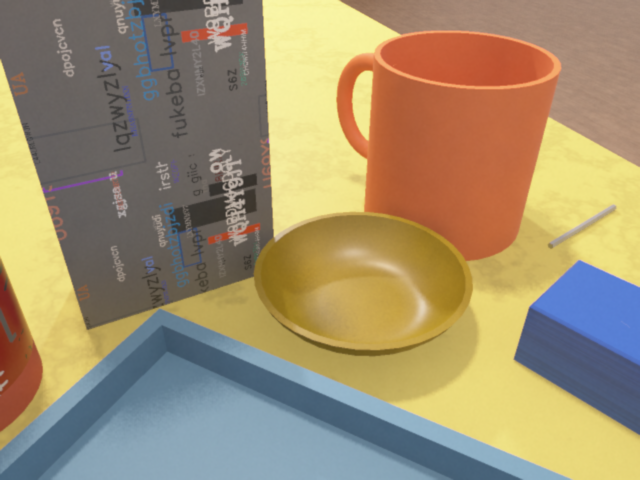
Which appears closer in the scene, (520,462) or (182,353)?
(520,462)

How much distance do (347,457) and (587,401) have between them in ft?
0.317

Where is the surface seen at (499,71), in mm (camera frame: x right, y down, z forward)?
(98, -92, 309)

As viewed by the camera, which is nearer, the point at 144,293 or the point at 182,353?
the point at 182,353

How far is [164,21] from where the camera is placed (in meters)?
0.197

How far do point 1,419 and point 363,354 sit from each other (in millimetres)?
134

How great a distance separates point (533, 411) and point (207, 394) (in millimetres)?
125

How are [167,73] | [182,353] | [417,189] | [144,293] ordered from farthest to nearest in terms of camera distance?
[417,189] > [144,293] > [182,353] > [167,73]

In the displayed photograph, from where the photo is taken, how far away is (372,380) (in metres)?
0.228

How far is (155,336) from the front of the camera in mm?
225

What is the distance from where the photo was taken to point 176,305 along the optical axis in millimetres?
263

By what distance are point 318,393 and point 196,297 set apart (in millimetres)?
93

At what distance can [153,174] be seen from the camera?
0.738 ft

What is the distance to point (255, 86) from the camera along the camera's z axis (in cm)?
22.6

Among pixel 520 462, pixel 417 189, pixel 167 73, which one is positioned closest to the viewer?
pixel 520 462

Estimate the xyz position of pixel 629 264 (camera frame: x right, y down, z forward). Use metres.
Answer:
(0.159, 0.013, 0.291)

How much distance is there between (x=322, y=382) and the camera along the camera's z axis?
8.00 inches

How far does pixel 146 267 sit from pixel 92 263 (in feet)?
0.075

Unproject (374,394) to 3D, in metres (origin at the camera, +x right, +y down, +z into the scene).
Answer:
(0.021, 0.061, 0.222)

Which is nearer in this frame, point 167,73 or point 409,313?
point 167,73

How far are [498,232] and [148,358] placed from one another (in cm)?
17.8

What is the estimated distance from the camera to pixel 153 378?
0.733ft

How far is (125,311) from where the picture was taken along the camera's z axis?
25.3 cm
